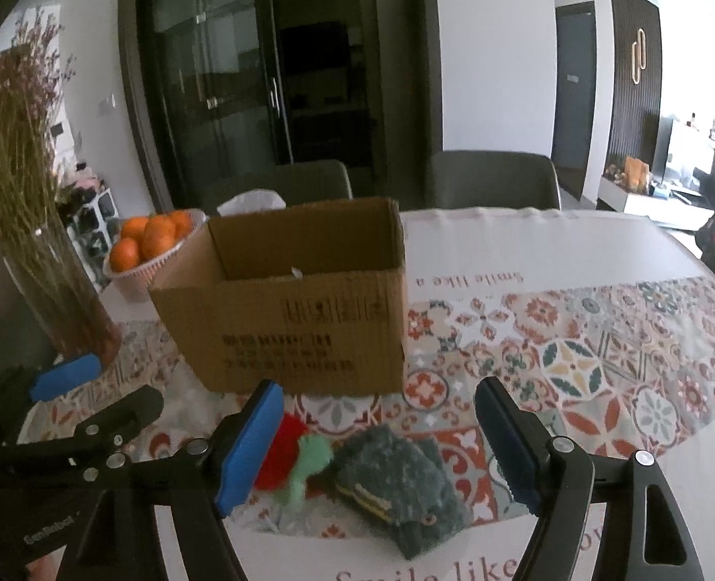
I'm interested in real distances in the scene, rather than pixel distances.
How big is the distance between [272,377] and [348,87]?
60.33 inches

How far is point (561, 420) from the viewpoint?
0.250 meters

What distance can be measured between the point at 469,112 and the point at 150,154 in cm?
166.3

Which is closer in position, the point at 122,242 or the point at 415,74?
the point at 122,242

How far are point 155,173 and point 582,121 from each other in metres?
3.334

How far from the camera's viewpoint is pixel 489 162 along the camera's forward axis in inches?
26.55

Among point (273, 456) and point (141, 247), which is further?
point (141, 247)

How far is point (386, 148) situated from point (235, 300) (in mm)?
1545

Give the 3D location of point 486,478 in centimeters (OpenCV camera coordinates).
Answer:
(11.3, 16.8, 22.5)

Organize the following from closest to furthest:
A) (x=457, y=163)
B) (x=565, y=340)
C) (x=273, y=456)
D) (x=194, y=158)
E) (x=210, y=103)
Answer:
(x=273, y=456) < (x=565, y=340) < (x=457, y=163) < (x=210, y=103) < (x=194, y=158)

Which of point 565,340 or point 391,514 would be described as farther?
point 565,340

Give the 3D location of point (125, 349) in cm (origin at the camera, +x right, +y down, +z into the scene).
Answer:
(-39.2, 9.4, 40.9)

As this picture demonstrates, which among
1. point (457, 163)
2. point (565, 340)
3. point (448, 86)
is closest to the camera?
point (565, 340)

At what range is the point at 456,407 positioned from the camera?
0.289m

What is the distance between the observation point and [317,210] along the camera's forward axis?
343mm

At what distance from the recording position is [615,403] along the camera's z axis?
0.245m

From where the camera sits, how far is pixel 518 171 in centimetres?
67.2

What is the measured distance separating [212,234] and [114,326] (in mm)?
275

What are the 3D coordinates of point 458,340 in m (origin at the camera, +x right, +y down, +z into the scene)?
(0.121, 0.060, 0.360)

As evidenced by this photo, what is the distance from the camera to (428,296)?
1.419 ft

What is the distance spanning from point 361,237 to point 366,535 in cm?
30.8

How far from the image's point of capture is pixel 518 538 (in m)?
0.171

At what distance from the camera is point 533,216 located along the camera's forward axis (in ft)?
1.968
